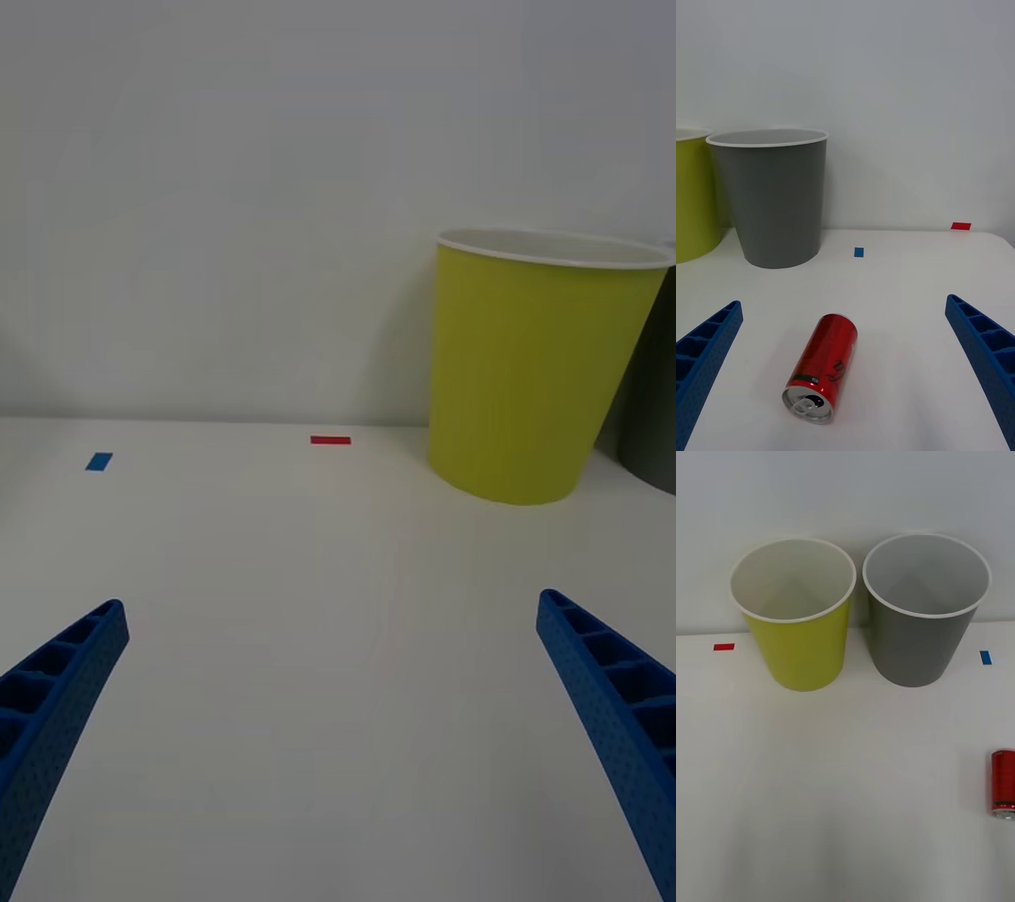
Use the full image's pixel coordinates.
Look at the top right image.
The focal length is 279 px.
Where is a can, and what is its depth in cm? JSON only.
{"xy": [823, 367], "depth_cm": 27.7}
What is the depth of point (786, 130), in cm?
56.5
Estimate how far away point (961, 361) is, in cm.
34.0
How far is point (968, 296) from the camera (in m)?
0.447
